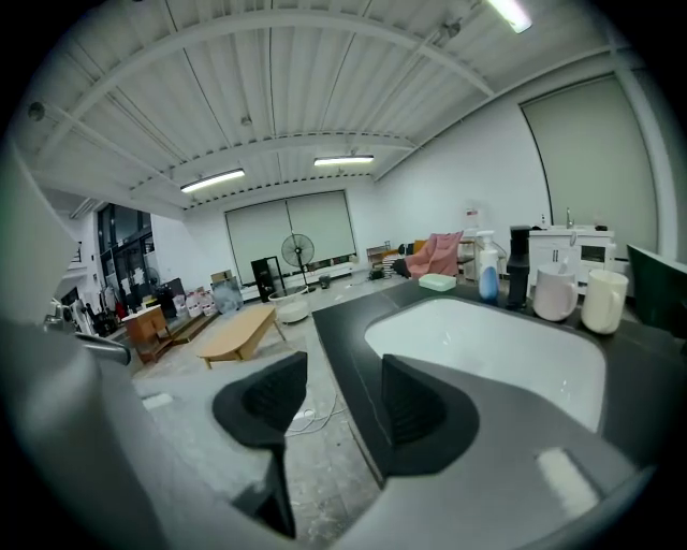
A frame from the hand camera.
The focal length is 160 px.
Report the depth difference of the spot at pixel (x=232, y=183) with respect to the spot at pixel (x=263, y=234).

-1.11 m

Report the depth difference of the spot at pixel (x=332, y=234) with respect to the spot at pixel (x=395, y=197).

0.62 m

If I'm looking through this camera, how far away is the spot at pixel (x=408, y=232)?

3.95 m

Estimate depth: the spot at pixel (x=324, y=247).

4.67 m

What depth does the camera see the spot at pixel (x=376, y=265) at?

4.50 m

